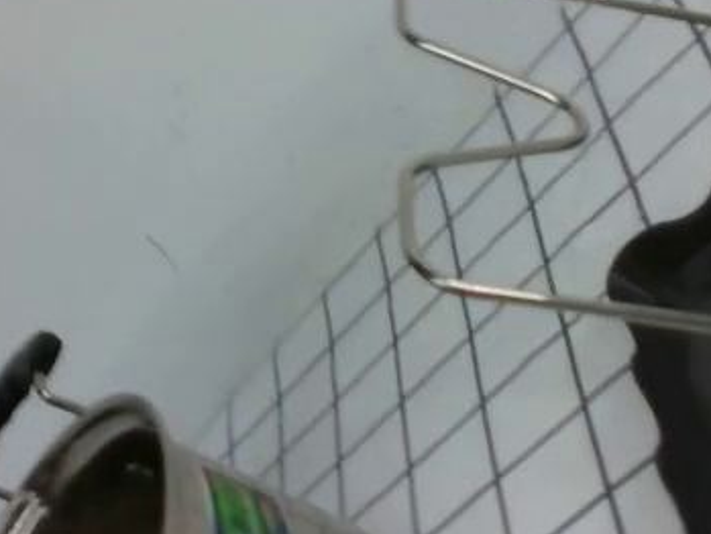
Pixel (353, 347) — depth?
60.5 cm
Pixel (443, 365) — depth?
53.4 cm
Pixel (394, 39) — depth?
57.6 cm
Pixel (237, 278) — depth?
64.4 cm
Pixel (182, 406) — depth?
69.7 cm
